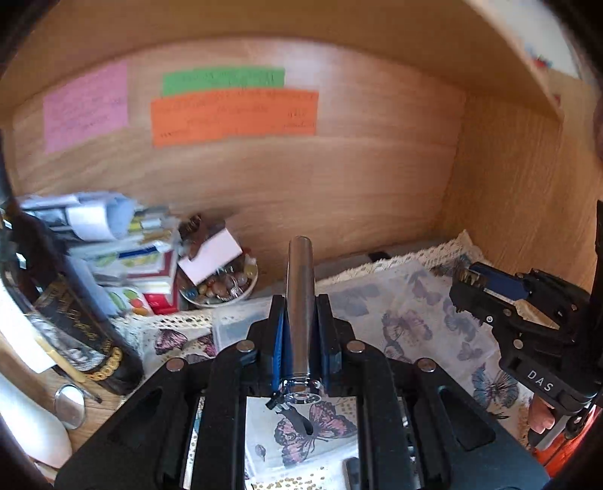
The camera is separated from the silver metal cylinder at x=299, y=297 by 11 cm.
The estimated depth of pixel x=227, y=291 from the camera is 26 cm.
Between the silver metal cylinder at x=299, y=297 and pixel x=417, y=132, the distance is 36 cm.
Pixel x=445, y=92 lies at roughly 29 cm from the camera.
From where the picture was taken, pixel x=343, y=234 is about 40 cm away.
